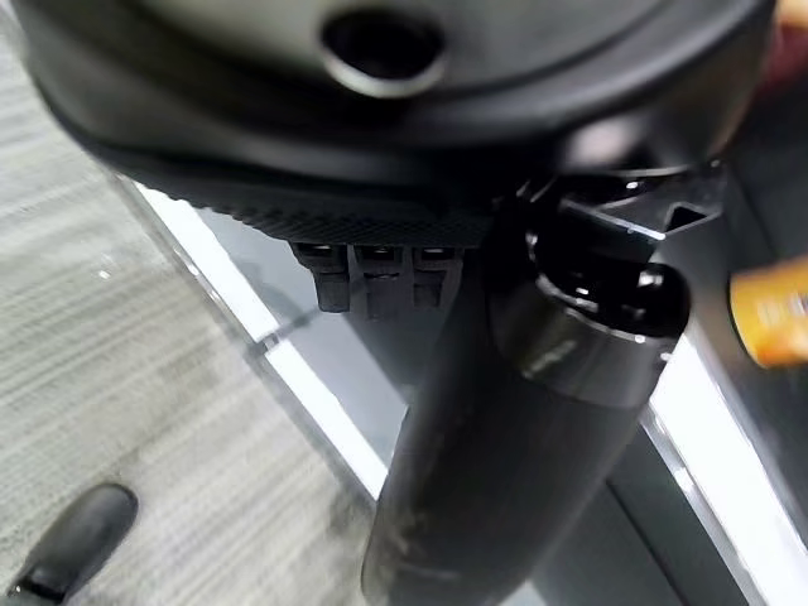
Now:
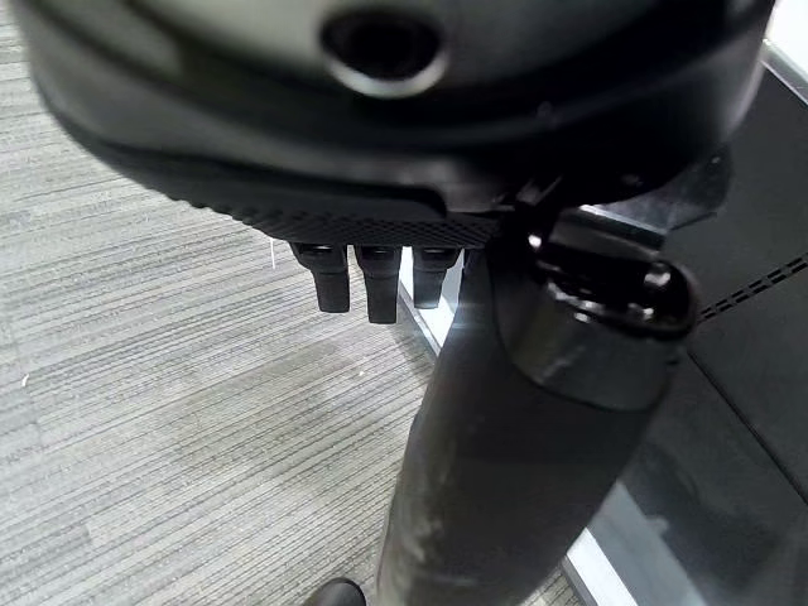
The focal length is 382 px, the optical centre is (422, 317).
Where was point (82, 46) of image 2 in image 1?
on the gripper
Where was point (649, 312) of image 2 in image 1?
on the gripper
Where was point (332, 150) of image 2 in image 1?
on the gripper
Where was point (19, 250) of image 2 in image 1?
out of view
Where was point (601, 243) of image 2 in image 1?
on the gripper
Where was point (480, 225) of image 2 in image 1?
on the gripper
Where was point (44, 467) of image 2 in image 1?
out of view
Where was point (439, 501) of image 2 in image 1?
on the gripper
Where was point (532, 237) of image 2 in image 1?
on the gripper
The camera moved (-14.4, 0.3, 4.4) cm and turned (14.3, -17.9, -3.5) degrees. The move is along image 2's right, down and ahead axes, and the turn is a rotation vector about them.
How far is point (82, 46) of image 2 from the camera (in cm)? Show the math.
Same point in image 1: it moves with the camera, so can't triangulate
Depth by eye ~ 4.1 cm
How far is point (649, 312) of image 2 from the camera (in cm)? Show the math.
Same point in image 1: it moves with the camera, so can't triangulate
Depth by eye ~ 5.6 cm
